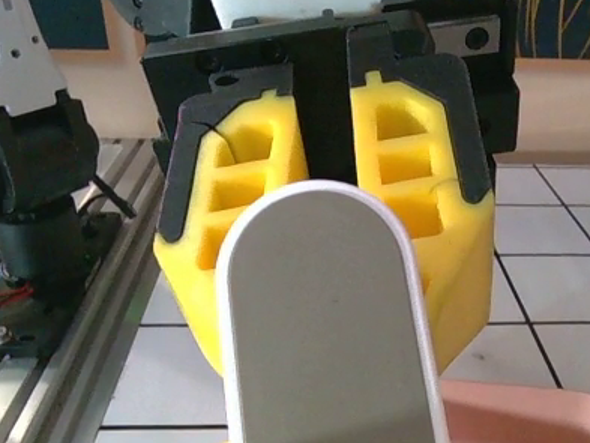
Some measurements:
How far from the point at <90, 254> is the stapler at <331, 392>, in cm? 48.2
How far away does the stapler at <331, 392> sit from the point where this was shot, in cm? 7.3
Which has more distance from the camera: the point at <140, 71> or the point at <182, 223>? point at <140, 71>
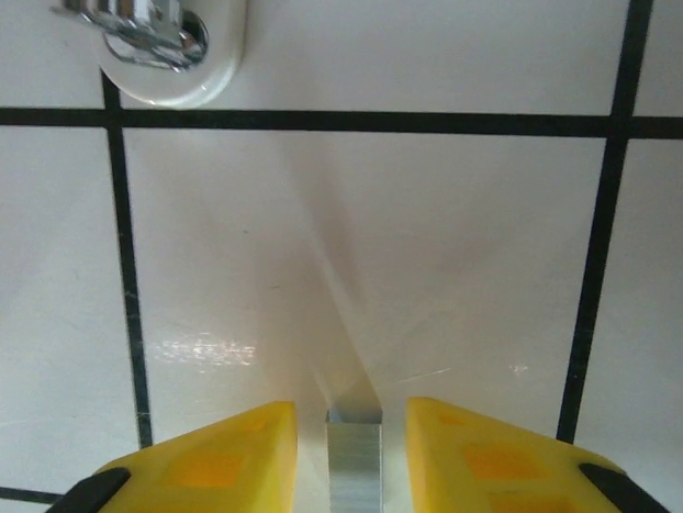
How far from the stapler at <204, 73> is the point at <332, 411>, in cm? 7.6
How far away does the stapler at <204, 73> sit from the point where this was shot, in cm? 7.8
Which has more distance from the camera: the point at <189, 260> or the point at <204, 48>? point at <189, 260>
